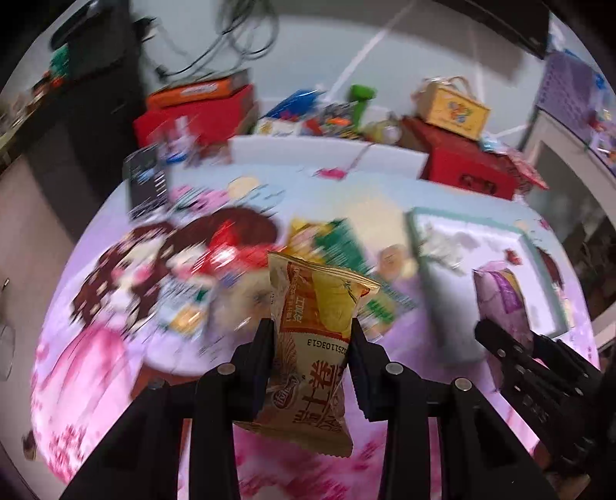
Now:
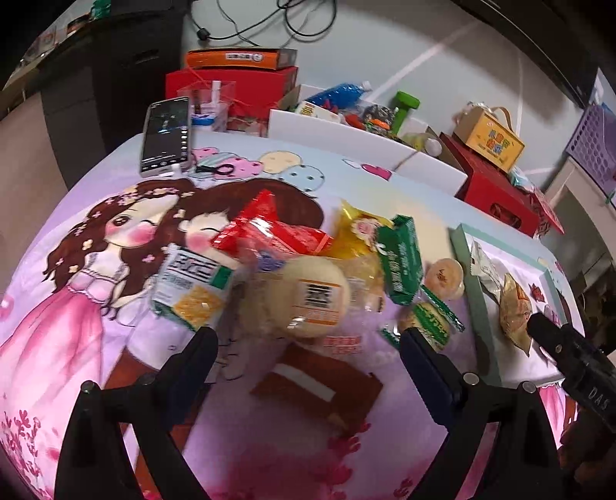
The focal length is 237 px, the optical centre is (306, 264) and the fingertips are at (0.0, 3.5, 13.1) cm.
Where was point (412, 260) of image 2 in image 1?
[350, 256]
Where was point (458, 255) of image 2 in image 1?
[414, 236]
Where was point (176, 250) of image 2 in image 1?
[171, 279]
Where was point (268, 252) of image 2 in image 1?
[231, 272]
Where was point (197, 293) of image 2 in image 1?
[186, 310]
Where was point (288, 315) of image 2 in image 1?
[243, 317]
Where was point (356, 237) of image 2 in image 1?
[300, 246]
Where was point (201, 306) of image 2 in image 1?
[190, 319]
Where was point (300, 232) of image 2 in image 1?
[258, 249]
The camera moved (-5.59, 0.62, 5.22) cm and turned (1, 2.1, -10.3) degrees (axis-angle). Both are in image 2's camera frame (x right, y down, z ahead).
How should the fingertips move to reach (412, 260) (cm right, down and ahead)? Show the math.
Same point in image 1: (350, 256)
Lens distortion: too large to triangulate
Depth ≈ 19.9 cm
Right of the camera ≈ 9.6 cm
Down from the camera ≈ -0.4 cm
Offset = (right, down, depth) − fingertips = (9.6, -0.4, 19.9) − (0.0, 3.5, 13.1) = (9.6, -3.9, 6.8) cm
Between the fingers? no
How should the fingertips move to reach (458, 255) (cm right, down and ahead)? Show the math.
Same point in image 1: (414, 236)
Lens distortion: too large to triangulate
Depth ≈ 26.9 cm
Right of the camera ≈ 20.2 cm
Down from the camera ≈ -1.3 cm
Offset = (right, down, depth) − fingertips = (20.2, -1.3, 26.9) − (0.0, 3.5, 13.1) = (20.2, -4.8, 13.8) cm
Between the fingers? no
